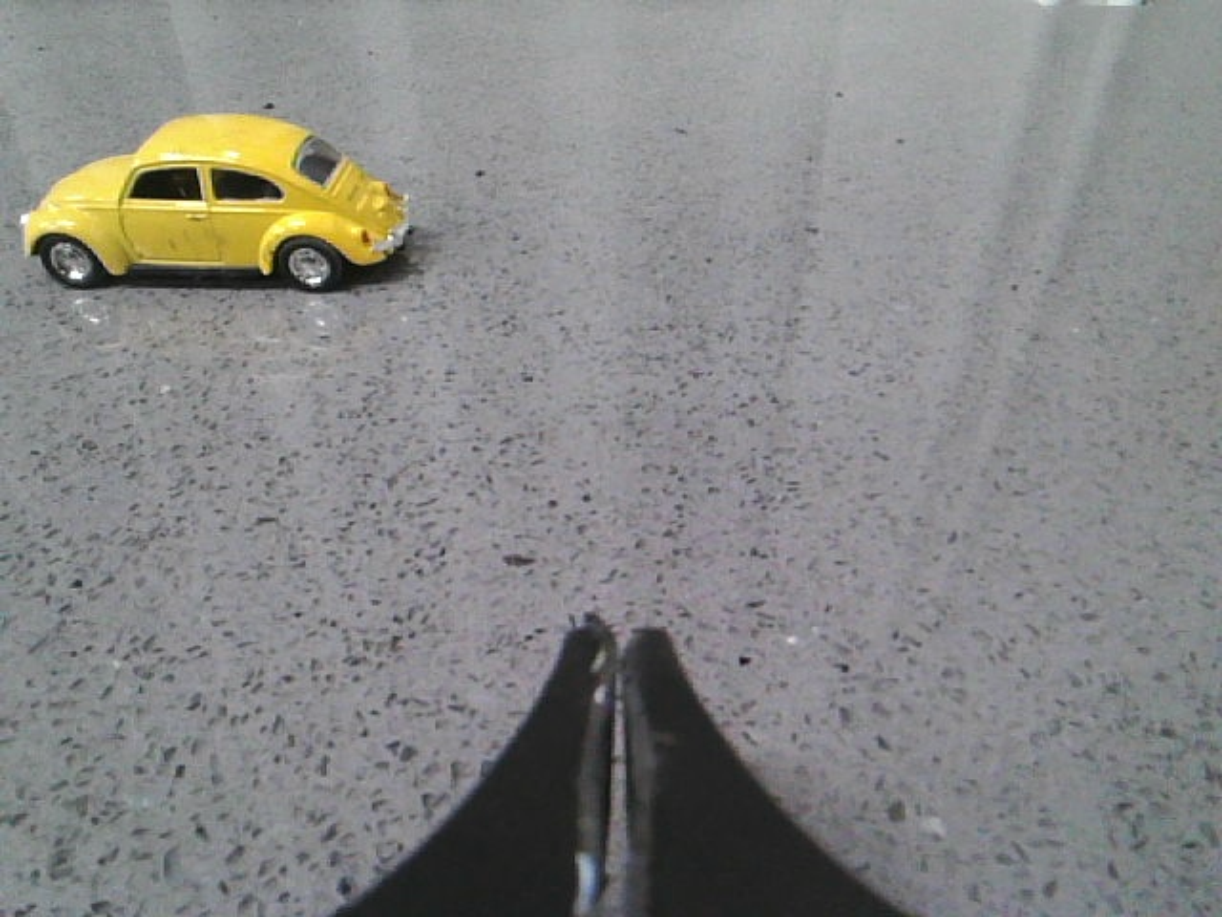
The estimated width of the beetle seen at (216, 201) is 4.7 cm.
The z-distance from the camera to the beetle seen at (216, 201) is 27.0 cm.
